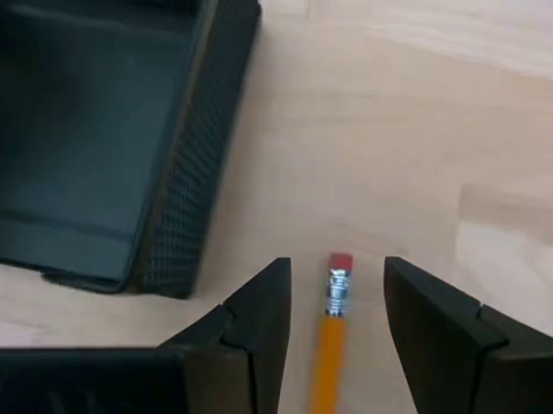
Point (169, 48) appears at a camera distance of 14.1 centimetres.
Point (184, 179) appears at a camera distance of 9.3 centimetres.
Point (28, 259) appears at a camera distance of 12.2 centimetres.
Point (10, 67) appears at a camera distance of 13.7 centimetres.
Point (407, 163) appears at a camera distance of 12.8 centimetres.
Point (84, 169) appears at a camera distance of 12.9 centimetres.
